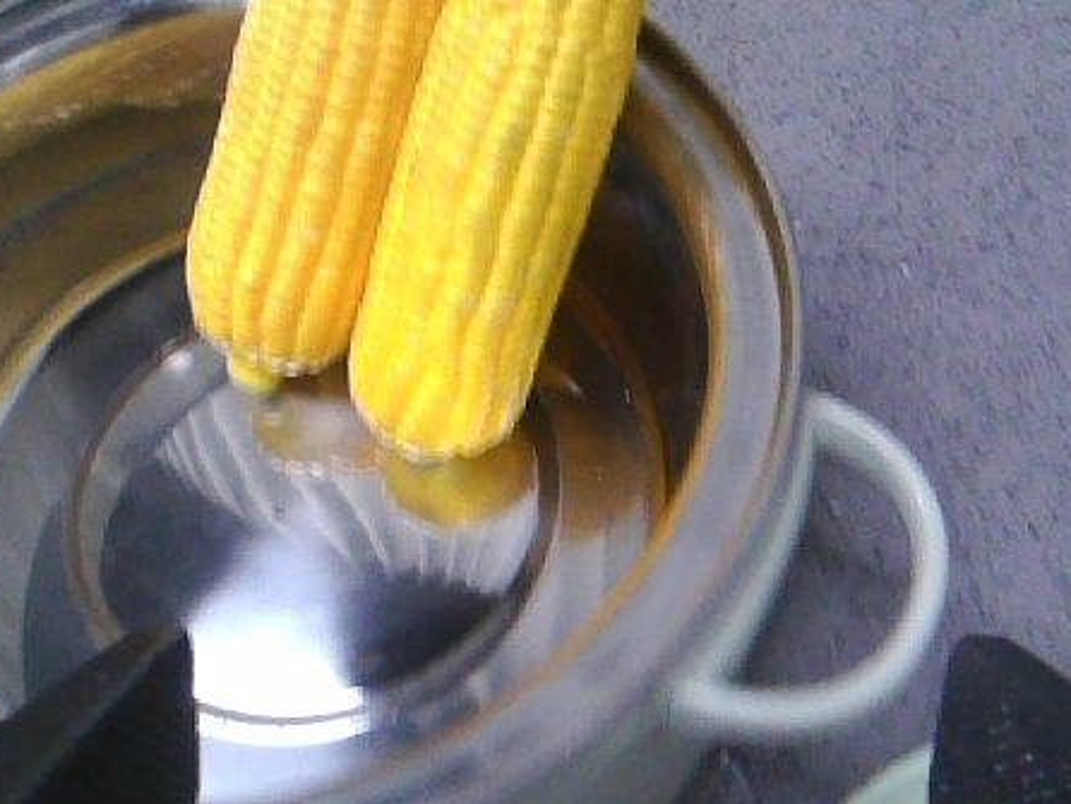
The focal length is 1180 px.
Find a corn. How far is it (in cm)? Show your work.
Pixel: (534, 51)
Edges: (408, 132), (594, 187)
Span in the image = √((594 − 408)² + (187 − 132)²) = 194 px
Physical span ≈ 4.5 cm
Depth = focal length × physical span ÷ span in the image = 1180 × 4.5 ÷ 194 = 27.4 cm
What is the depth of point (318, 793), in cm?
20.5
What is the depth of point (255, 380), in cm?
32.8
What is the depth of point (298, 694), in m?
0.32
